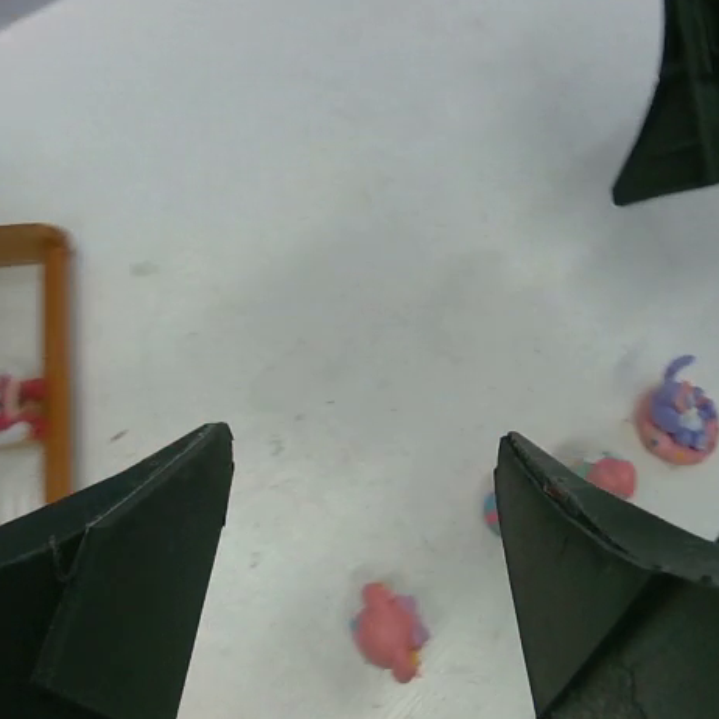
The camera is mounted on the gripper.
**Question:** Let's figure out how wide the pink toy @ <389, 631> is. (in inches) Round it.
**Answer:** 2 inches

